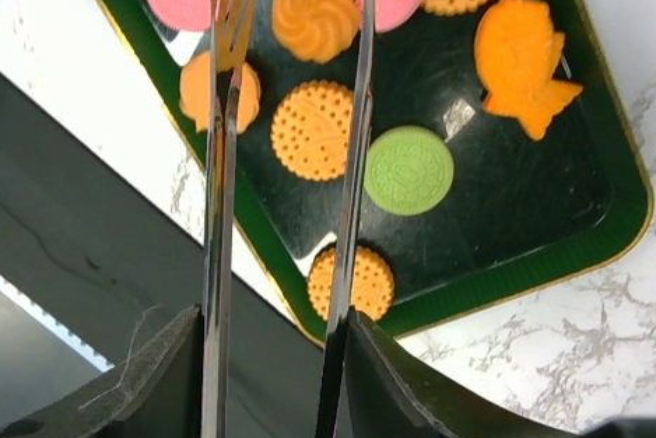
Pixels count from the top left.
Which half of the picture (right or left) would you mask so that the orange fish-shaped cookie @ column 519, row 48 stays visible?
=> left
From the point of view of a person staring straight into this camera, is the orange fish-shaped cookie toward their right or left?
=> left
